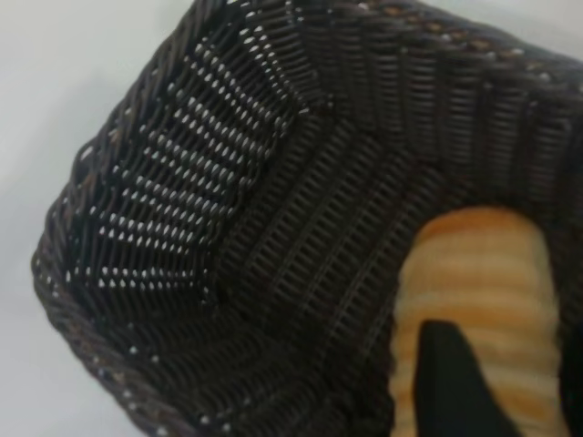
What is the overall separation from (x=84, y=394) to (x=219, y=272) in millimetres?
123

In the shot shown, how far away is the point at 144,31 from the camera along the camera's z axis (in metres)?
0.418

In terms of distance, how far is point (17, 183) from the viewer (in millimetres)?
421

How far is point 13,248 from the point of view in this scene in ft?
1.343

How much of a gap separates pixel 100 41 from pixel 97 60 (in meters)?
0.017

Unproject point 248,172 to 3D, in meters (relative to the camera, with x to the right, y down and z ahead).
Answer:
(-0.023, -0.031, 0.336)

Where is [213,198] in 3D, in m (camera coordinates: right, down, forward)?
(-0.043, -0.015, 0.328)

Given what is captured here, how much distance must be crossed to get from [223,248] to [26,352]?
166 millimetres

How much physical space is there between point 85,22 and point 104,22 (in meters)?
0.019

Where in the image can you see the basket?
[273, 228]

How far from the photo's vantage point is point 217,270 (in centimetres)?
33.9

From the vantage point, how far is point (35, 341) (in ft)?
1.270

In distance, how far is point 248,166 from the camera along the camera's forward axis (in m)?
0.335

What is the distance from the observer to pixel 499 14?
0.331m

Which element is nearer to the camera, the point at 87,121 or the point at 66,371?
the point at 66,371

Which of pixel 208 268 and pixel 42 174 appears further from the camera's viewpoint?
pixel 42 174

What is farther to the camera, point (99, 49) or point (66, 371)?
point (99, 49)

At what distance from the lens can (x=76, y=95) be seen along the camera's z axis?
42.5 cm

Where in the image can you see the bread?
[483,264]
